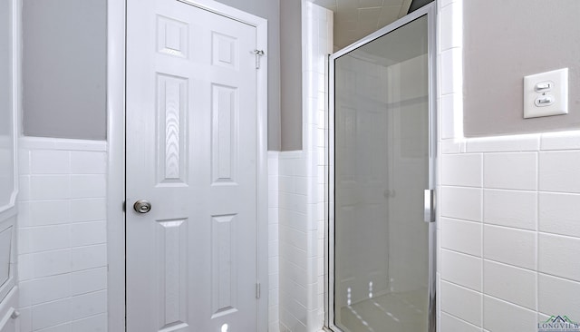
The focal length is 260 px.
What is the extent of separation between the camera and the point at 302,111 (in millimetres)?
1502

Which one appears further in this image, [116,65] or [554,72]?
[116,65]

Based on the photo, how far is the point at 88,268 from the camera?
111 cm

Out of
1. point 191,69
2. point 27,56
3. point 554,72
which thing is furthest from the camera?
point 191,69

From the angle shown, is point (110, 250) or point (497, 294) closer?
point (497, 294)

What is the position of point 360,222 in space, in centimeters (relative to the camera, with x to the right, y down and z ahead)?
(37, 29, 138)

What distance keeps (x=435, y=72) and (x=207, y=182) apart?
1167 mm

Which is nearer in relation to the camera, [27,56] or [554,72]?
[554,72]

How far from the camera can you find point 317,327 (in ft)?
4.83

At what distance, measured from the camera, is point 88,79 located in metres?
1.13

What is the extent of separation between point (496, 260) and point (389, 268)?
1.76 feet

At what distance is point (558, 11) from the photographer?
2.13ft

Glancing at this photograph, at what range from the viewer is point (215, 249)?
1434mm

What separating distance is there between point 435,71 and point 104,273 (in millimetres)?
1608

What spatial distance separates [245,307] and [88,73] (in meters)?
1.40

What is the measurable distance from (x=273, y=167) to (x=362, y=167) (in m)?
0.55

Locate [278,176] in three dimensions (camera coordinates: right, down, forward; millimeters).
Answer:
(-71, 65, 1656)

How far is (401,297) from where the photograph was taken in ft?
3.88

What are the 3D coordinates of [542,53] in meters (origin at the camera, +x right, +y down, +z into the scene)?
(0.64, -0.29, 0.67)

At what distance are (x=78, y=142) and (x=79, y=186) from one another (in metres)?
0.18

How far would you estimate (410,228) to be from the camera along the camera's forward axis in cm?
114

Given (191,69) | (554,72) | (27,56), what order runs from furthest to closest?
(191,69) → (27,56) → (554,72)

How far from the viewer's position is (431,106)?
1.04 m
